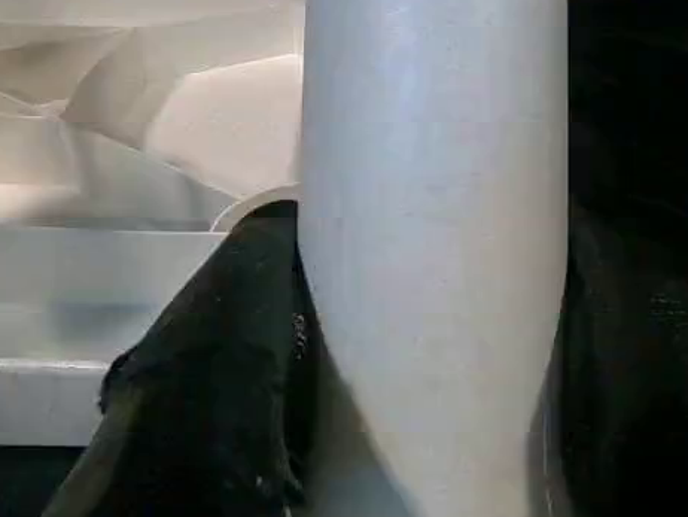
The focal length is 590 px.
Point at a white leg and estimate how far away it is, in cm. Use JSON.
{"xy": [432, 228], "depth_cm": 8.2}
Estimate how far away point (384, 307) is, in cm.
8.2
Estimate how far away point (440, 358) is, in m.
0.08
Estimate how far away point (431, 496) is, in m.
0.08
